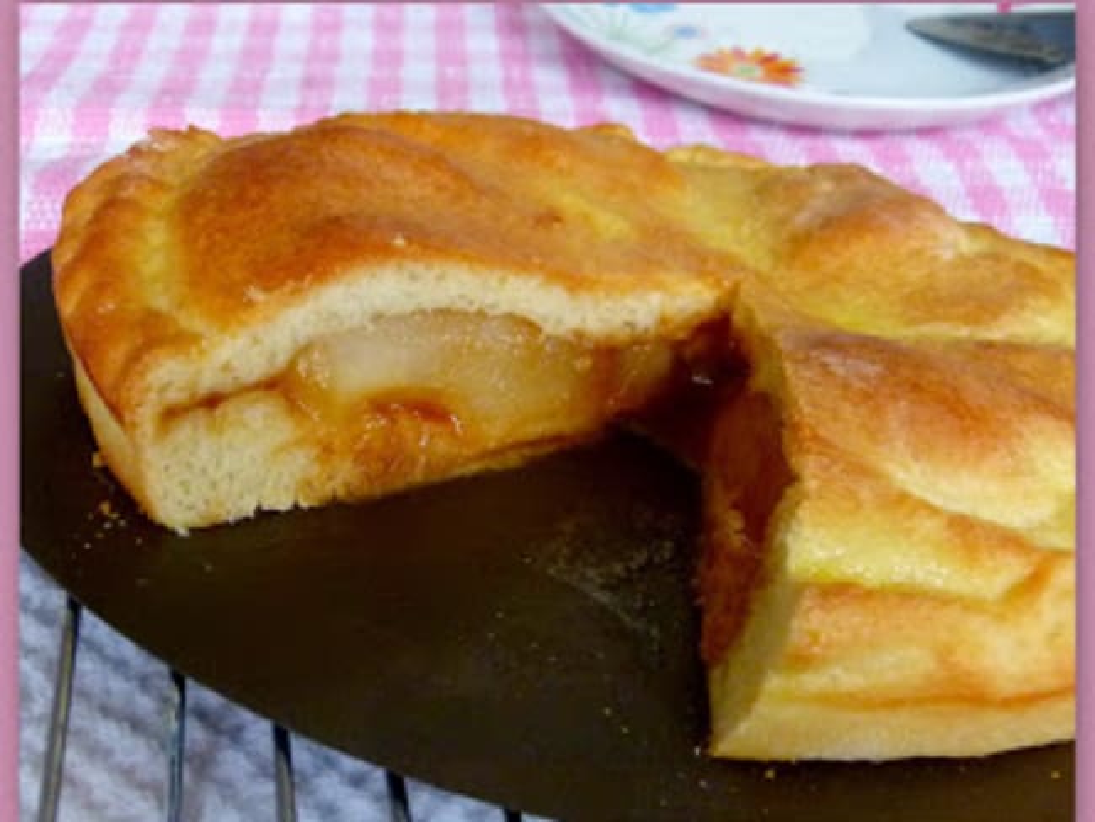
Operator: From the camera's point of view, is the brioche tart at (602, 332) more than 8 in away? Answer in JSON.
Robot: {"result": true}
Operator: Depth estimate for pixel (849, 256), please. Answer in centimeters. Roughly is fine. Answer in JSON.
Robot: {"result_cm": 44}
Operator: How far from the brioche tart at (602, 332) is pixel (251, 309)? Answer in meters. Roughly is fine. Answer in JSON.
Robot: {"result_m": 0.07}
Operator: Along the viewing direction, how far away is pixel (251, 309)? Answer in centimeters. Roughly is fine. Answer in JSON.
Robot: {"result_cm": 40}
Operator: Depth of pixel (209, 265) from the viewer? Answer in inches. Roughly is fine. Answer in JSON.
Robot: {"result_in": 16}
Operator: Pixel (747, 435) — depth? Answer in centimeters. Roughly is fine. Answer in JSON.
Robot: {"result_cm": 42}
